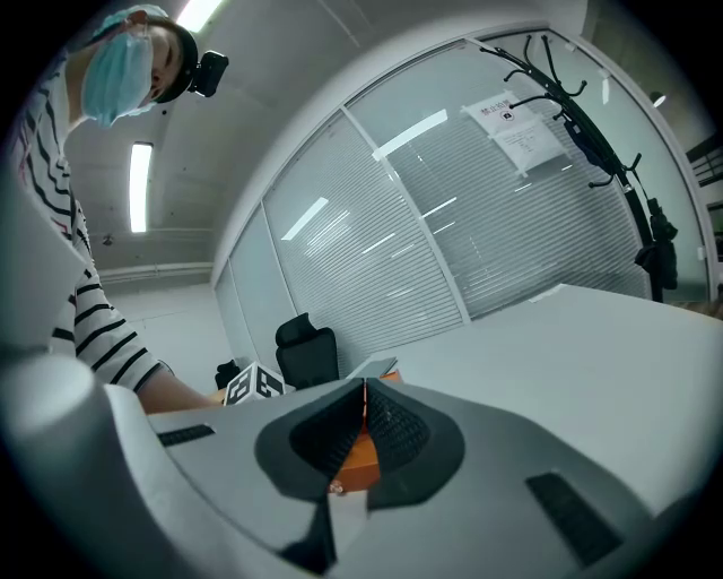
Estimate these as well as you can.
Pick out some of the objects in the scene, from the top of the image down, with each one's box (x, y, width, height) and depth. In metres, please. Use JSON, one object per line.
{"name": "black office chair", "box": [276, 313, 63, 76], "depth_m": 1.053}
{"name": "black office chair", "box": [215, 360, 27, 30], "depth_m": 2.275}

